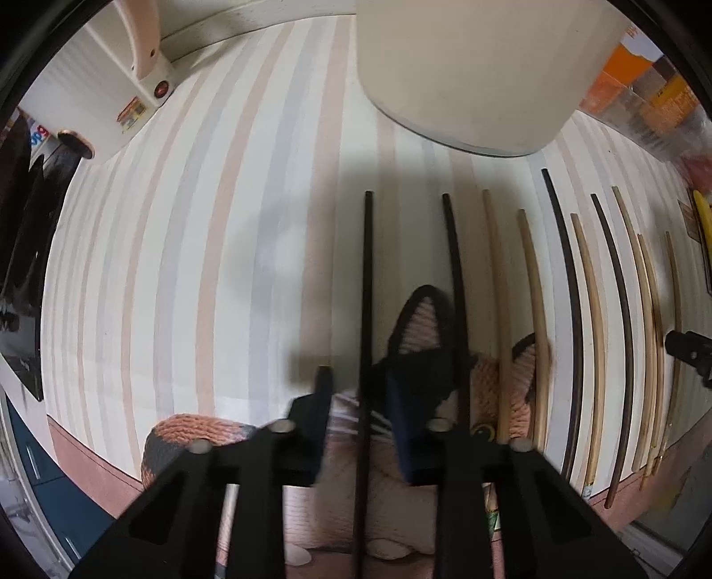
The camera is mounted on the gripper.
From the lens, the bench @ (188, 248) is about 12.5 centimeters away.
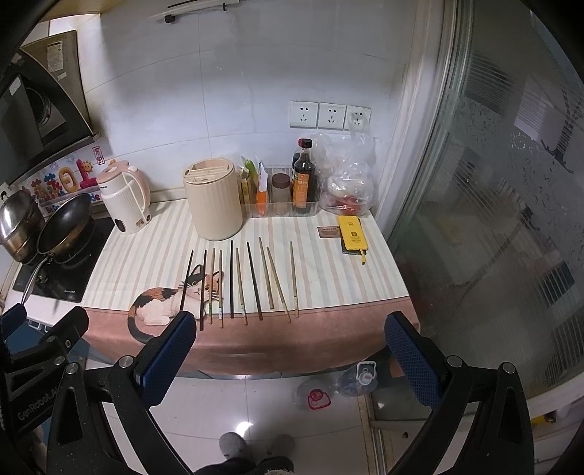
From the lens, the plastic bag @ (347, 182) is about 58.8 centimeters away.
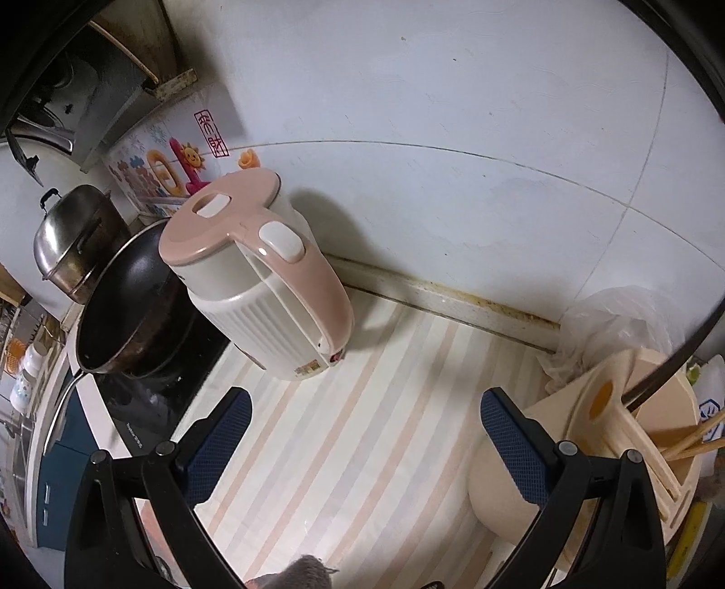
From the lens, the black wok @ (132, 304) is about 38.8 centimeters away.
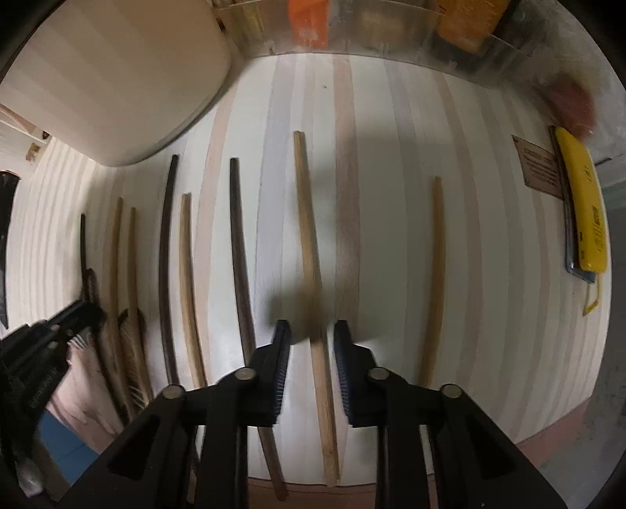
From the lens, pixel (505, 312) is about 11.9 centimeters away.
